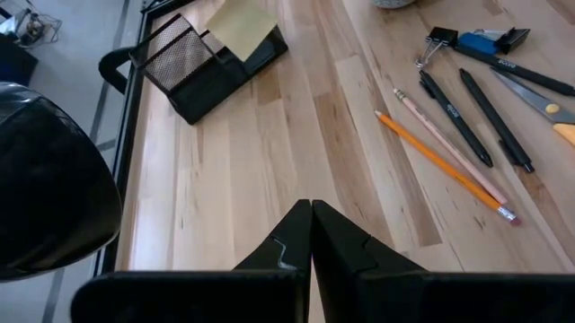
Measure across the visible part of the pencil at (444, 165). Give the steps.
Actual size ~ 18.8 cm
Endpoints: (375, 111), (518, 223)
Size in pixels = sqrt((518 - 375)**2 + (223 - 111)**2) = 182 px
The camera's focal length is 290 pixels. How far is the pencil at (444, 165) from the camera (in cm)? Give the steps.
Depth = focal length * actual size / size in pixels = 290 * 18.8 / 182 = 30.0 cm
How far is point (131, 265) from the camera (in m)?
0.393
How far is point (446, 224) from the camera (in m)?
0.285
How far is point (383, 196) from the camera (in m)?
0.320
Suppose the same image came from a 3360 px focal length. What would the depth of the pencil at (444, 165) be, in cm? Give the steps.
Depth = focal length * actual size / size in pixels = 3360 * 18.8 / 182 = 347.1 cm
